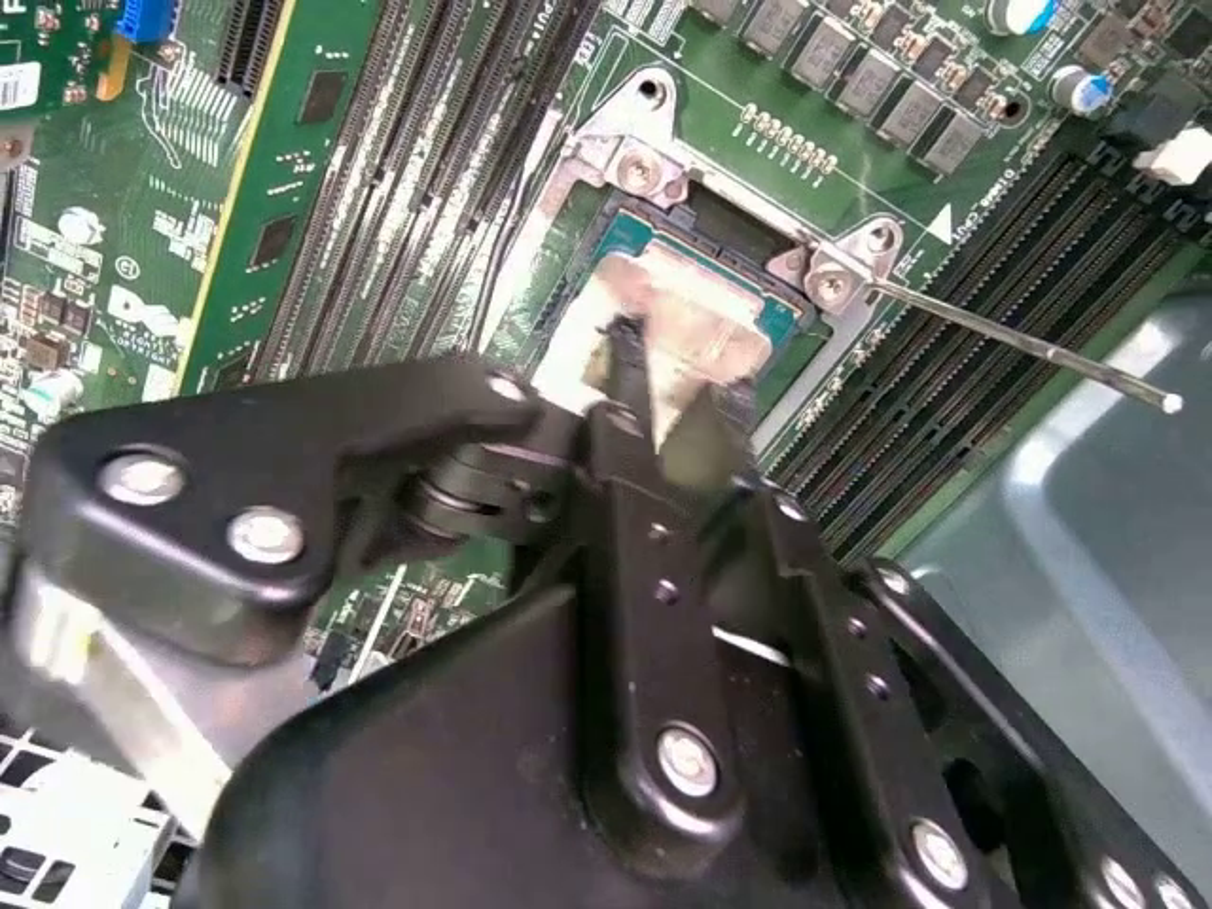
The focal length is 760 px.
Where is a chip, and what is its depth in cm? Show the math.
Position in the image: (275, 231)
Edges: (266, 265), (282, 216)
Size in pixels = √((282 − 266)² + (265 − 216)²) = 52 px
Actual size ≈ 1.0 cm
Distance from the camera = focal length × actual size ÷ size in pixels = 760 × 1.0 ÷ 52 = 14.6 cm
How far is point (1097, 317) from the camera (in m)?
0.160
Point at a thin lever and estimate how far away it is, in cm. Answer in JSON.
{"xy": [1125, 383], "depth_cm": 9.7}
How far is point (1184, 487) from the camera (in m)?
0.147
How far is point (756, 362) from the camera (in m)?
0.165
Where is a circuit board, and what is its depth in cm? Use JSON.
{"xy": [285, 190], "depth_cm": 13.6}
